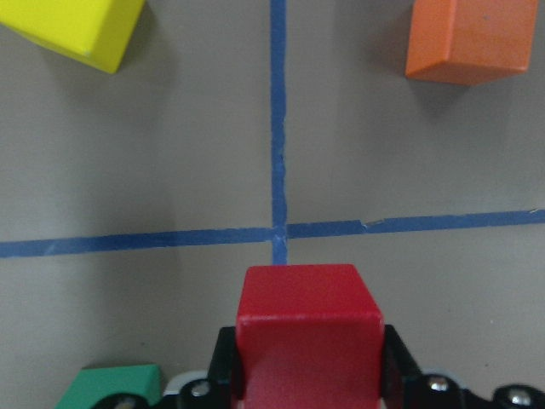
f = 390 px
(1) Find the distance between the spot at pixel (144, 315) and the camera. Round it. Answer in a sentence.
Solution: In this image, the depth of the spot at pixel (144, 315) is roughly 0.25 m.
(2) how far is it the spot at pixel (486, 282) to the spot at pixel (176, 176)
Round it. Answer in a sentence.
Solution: The distance of the spot at pixel (486, 282) from the spot at pixel (176, 176) is about 0.23 m.
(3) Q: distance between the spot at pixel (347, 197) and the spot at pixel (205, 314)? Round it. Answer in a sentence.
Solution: The real-world distance between the spot at pixel (347, 197) and the spot at pixel (205, 314) is approximately 0.12 m.
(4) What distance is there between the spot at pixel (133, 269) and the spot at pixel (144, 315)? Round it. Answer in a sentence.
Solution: The spot at pixel (133, 269) and the spot at pixel (144, 315) are 0.03 m apart.
